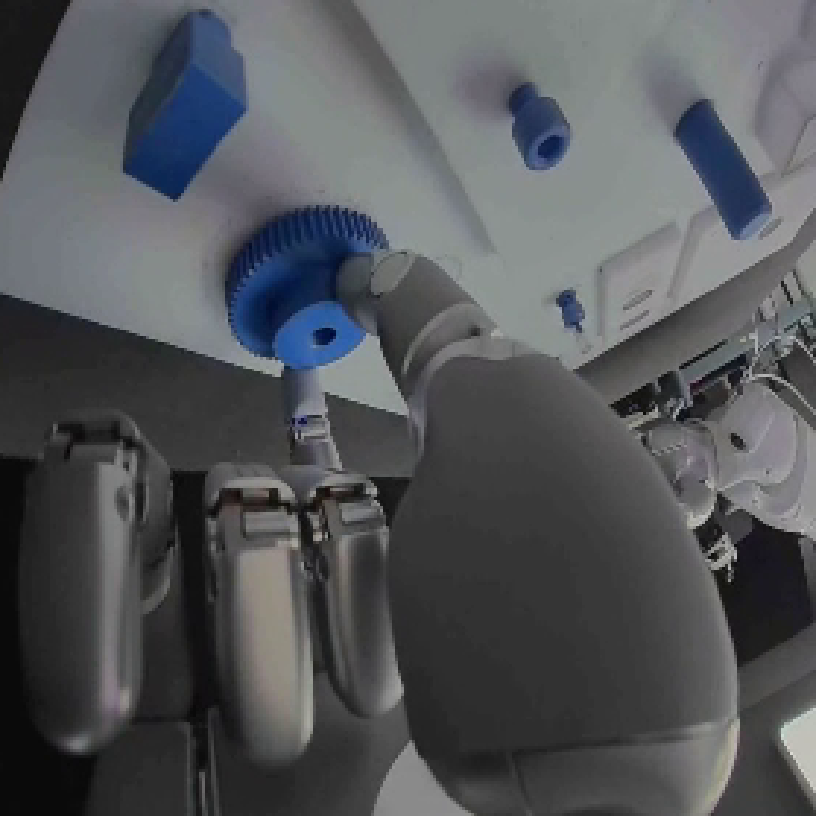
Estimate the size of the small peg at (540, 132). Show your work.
Actual size ≈ 1.7 cm
Edges: (518, 88), (556, 164)
Apparent size = sqrt((556 - 518)^2 + (164 - 88)^2) = 85 px
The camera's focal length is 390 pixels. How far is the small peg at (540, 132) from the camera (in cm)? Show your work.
Distance = focal length * actual size / apparent size = 390 * 1.7 / 85 = 7.8 cm
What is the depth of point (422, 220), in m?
0.13
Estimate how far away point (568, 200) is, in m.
0.13
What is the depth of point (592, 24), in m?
0.07
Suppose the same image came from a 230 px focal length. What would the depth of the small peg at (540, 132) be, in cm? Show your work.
Distance = focal length * actual size / apparent size = 230 * 1.7 / 85 = 4.6 cm
